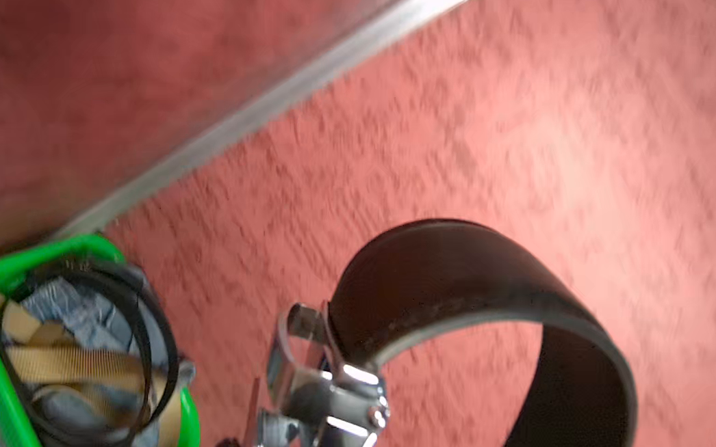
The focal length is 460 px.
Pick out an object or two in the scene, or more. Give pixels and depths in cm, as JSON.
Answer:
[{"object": "tan webbing belt", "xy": [74, 361], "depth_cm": 56.4}]

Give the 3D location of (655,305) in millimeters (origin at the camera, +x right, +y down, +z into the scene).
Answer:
(331, 85, 591)

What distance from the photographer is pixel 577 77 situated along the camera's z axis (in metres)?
0.555

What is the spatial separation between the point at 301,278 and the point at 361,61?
296mm

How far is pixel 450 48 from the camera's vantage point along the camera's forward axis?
56.8 centimetres

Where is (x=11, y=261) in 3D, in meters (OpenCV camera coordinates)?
(-0.445, 0.046, 0.531)

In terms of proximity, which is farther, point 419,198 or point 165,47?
point 419,198

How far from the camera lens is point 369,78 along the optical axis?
1.941 ft

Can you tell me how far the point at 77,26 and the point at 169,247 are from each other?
0.551m

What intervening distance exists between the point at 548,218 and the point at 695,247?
0.145 meters

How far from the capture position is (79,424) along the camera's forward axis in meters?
0.556

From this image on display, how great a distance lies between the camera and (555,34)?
21.58 inches

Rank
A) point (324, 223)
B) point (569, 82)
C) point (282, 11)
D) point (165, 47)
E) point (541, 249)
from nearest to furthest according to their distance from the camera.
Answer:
point (165, 47)
point (282, 11)
point (569, 82)
point (541, 249)
point (324, 223)

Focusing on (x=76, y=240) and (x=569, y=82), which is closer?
(x=569, y=82)

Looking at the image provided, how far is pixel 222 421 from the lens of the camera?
0.762 m

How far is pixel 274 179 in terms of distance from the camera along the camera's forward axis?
0.646 m

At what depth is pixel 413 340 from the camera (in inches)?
3.41

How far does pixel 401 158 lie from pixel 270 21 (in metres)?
0.300
